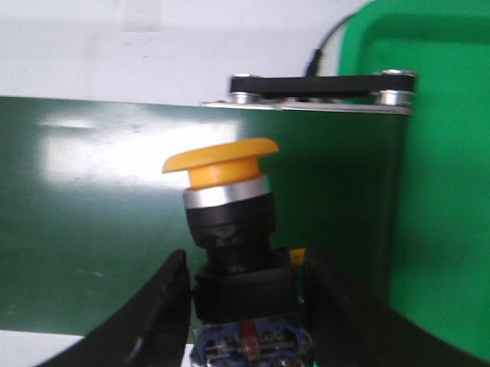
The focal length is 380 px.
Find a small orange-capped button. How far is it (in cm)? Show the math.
Position in the image: (228, 164)
Opposite edges: (217, 145), (225, 184)
Size in pixels = √((225 − 217)² + (184 − 145)²) = 40 px
Real size ≈ 1.2 cm
Depth = focal length × real size / size in pixels = 380 × 1.2 / 40 = 11.4 cm
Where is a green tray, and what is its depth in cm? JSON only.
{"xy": [438, 38], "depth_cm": 29.2}
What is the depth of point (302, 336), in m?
0.104
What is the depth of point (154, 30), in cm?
30.9
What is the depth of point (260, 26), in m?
0.305
